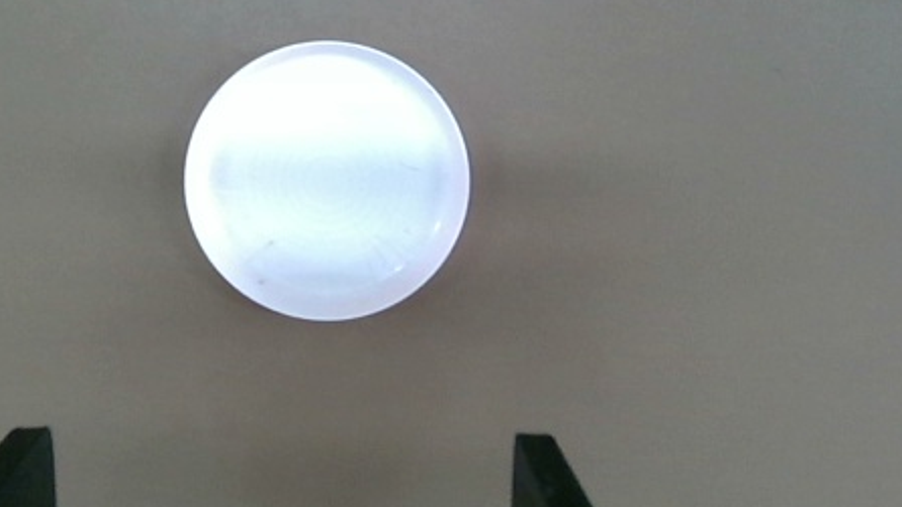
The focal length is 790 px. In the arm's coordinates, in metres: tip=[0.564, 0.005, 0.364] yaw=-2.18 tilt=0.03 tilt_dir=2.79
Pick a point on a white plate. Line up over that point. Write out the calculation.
White plate: at (326, 164)
Spot straight below the gripper: (318, 182)
Error right in the picture ~ 0.006 m
Error up in the picture ~ 0.013 m
Picture right, in the arm's axes = (cos(yaw), sin(yaw)) = (cos(-2.18), sin(-2.18)) = (-0.572, -0.820)
Picture up, in the arm's axes = (-sin(yaw), cos(yaw)) = (0.820, -0.572)
Move = error right * picture right + error up * picture up = 0.006 * (-0.572, -0.820) + 0.013 * (0.820, -0.572) = (0.007, -0.012) m
Target = tip + move = (0.564, 0.005) + (0.007, -0.012) = (0.571, -0.007) m
Length of the move = sqrt(0.007**2 + (-0.012)**2) = 0.014 m
Lined up already (within 0.02 m)? 0.014 < 0.02, so yes
